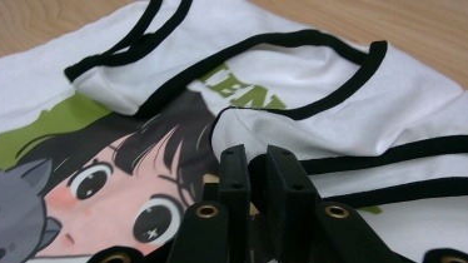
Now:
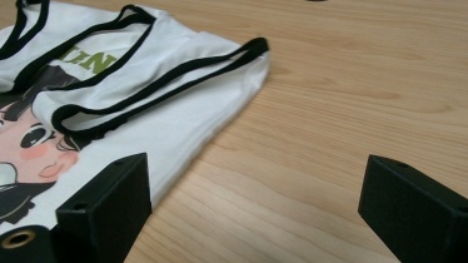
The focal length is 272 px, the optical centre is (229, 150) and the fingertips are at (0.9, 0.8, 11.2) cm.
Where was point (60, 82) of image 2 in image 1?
[198, 121]
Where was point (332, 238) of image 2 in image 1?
out of view
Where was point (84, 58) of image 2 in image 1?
[235, 88]
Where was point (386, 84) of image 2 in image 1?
out of view
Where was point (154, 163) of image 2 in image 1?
out of view
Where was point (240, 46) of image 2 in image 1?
out of view
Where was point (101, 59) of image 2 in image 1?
[263, 100]
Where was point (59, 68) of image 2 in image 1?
[200, 97]
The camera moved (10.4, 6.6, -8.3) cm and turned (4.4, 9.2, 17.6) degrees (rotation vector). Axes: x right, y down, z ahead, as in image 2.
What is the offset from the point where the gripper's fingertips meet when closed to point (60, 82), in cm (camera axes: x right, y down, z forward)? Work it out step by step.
In image 1: (198, 121)
Lens distortion: small
Without the rotation = (198, 121) rotated by (-4.4, -9.2, -17.6) degrees = (149, 159)
Parallax in x = 149 - 60 = 89 px
Pixels from centre = 149 - 229 = -80 px
Depth = (focal length * move right - pixels from centre * move ahead) / parallax = (272 * 10.4 - (-80) * (-8.3)) / 89 = (2828.8 - 664) / 89 = 2164.8 / 89 = 24.3 cm
Right of the camera: about -15.2 cm
Down from the camera: about -6.2 cm
From the fingertips = (right, down, depth) - fingertips = (-15.2, -6.2, 24.3) - (0.9, 0.8, 11.2) = (-16.1, -7.0, 13.1) cm
Between the fingers? no
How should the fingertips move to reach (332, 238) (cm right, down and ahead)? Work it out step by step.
In image 1: out of view, so can't triangulate
Estimated depth: about 13.7 cm
Right of the camera = (x - centre x) * depth / focal length = (332 - 229) * 13.7 / 272 = 5.2 cm
Down from the camera = (y - centre y) * depth / focal length = (238 - 150) * 13.7 / 272 = 4.4 cm
From the fingertips = (right, down, depth) - fingertips = (5.2, 4.4, 13.7) - (0.9, 0.8, 11.2) = (4.3, 3.6, 2.5) cm
Between the fingers? no
